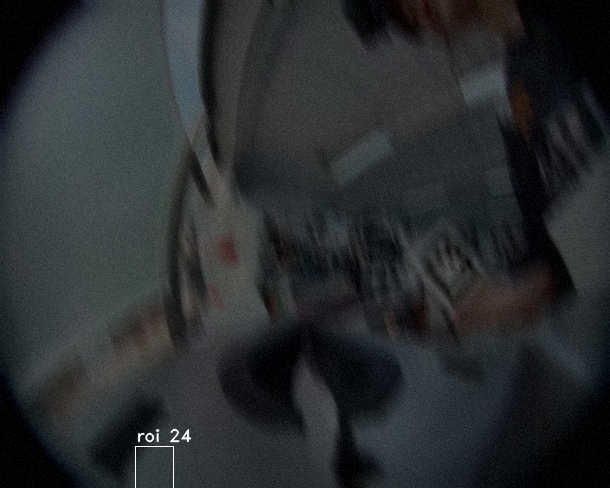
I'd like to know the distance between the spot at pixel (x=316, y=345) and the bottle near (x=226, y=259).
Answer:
0.58 m
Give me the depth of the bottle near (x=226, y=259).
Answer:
0.56 m
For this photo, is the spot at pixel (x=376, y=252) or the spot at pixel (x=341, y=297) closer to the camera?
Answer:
The spot at pixel (x=341, y=297)
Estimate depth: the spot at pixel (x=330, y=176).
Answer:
2.96 m
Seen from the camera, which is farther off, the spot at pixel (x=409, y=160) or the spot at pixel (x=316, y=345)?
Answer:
The spot at pixel (x=409, y=160)
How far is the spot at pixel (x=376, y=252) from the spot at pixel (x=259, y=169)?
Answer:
3.67 m
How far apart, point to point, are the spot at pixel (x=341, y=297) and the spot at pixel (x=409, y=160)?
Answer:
3.20 m
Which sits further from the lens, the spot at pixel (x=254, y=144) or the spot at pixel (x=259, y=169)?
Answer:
The spot at pixel (x=259, y=169)
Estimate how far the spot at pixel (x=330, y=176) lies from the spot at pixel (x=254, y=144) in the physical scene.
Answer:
1.68 m
